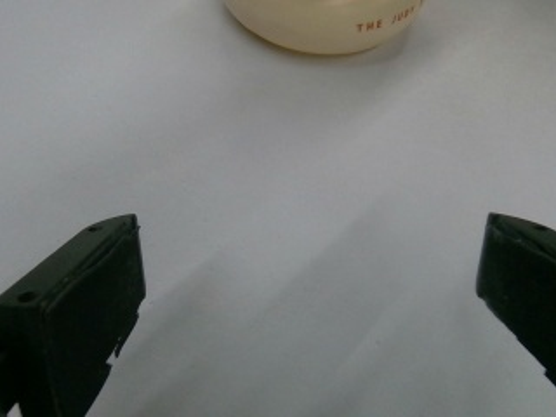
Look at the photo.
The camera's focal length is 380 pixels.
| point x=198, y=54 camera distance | 17 centimetres |
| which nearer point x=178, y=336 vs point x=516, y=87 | point x=178, y=336 |
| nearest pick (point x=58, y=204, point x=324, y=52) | point x=58, y=204 |
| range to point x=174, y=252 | 13 centimetres |
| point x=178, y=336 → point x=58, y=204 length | 7 centimetres |
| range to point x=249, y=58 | 18 centimetres |
